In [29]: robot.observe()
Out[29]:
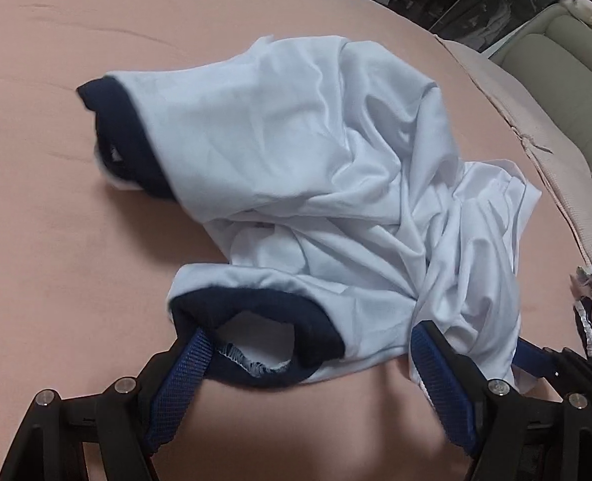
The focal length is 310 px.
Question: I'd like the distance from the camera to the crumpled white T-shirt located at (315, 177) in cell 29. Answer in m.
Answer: 0.121 m

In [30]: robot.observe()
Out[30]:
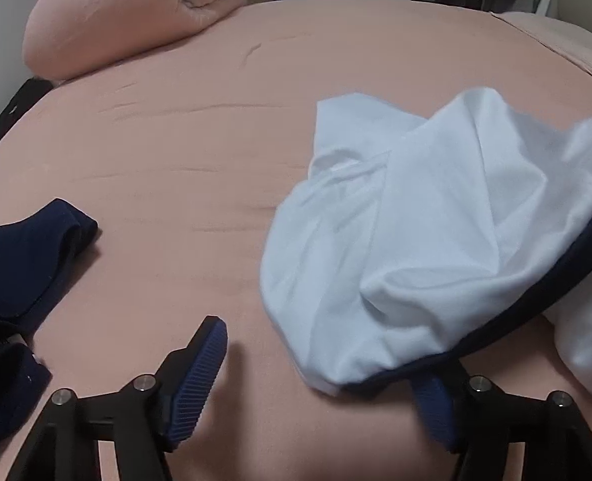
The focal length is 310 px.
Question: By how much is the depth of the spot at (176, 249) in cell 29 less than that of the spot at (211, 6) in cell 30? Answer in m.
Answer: 0.511 m

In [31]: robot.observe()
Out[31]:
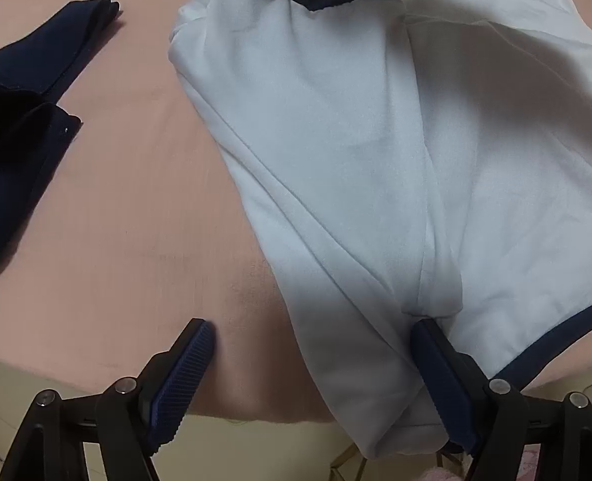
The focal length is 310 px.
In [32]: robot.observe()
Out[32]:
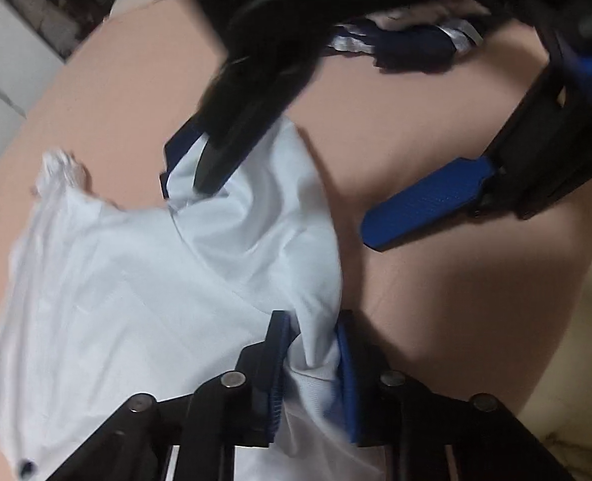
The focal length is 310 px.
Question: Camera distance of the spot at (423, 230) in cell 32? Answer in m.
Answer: 0.122 m

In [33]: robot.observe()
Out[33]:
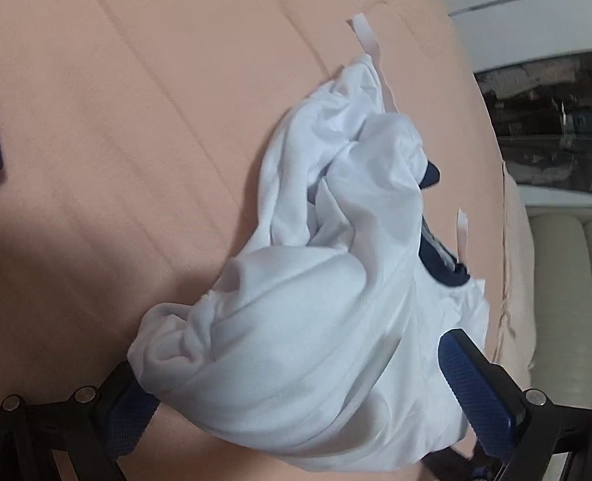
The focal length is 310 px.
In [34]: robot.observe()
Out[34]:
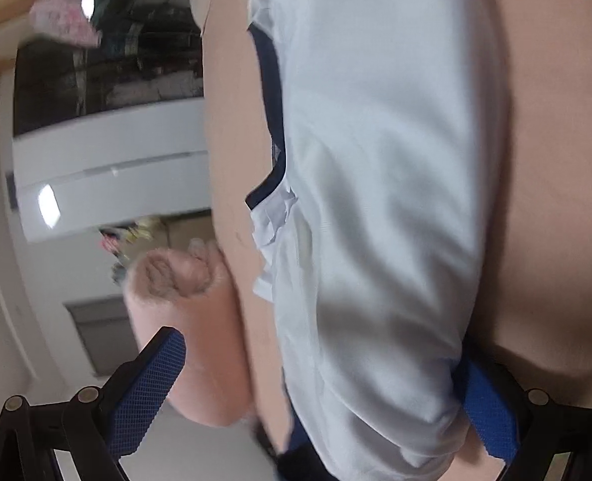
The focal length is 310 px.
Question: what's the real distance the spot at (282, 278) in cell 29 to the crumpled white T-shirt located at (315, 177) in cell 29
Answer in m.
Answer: 0.042 m

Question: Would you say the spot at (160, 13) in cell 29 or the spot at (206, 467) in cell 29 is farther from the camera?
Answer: the spot at (160, 13) in cell 29

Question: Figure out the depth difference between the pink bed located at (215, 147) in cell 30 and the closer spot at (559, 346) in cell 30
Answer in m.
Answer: 0.143 m

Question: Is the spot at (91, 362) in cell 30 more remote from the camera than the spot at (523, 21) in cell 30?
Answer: no

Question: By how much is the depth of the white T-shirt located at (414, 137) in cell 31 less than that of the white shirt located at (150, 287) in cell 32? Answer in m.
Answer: 0.053 m

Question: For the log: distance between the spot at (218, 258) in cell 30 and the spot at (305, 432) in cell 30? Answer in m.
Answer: 0.102 m

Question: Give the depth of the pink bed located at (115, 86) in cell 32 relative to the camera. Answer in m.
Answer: 0.330 m

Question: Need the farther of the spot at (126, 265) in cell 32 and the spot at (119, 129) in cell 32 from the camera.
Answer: the spot at (119, 129) in cell 32

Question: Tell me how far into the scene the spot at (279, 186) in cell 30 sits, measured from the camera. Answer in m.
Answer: 0.199 m

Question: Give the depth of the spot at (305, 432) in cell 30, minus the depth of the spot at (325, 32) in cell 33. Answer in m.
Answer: -0.083 m

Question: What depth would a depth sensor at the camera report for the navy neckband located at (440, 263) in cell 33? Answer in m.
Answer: 0.234 m

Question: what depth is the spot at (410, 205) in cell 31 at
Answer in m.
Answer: 0.103 m

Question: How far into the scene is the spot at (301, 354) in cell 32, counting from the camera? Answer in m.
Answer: 0.105 m

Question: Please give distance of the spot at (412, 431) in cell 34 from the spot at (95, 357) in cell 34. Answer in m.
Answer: 3.024 m

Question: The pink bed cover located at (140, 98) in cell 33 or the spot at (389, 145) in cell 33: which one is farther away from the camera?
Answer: the spot at (389, 145) in cell 33

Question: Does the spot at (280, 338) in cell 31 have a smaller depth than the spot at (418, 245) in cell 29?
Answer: yes

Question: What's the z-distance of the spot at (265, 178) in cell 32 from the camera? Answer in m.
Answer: 0.139 m

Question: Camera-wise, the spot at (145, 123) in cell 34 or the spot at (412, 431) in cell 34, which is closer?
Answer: the spot at (412, 431) in cell 34

